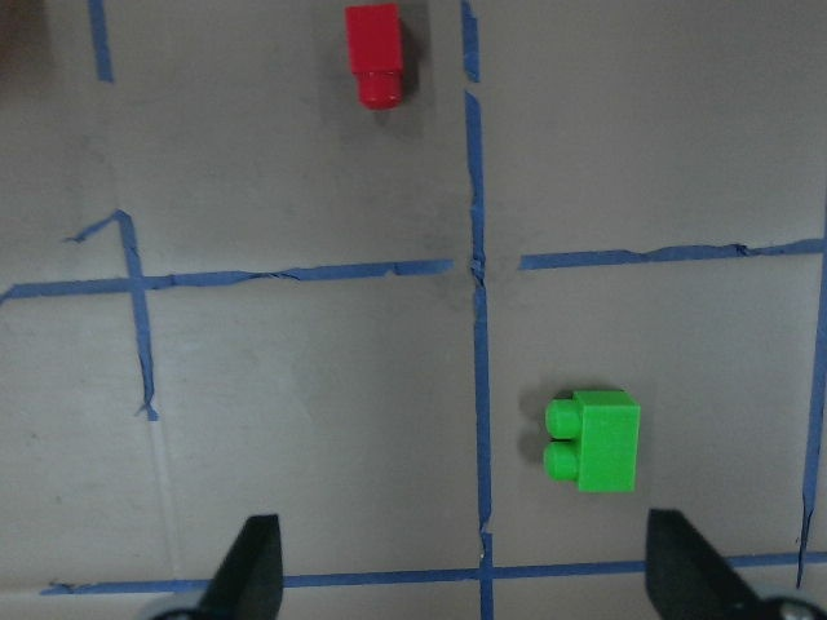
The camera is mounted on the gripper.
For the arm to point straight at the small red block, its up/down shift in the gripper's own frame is 20 centimeters up.
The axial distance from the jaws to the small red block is 22 centimeters.
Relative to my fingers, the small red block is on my left.
